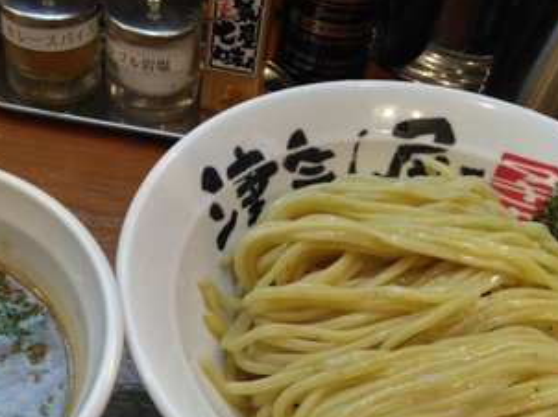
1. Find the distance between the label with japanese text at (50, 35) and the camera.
44.7 centimetres.
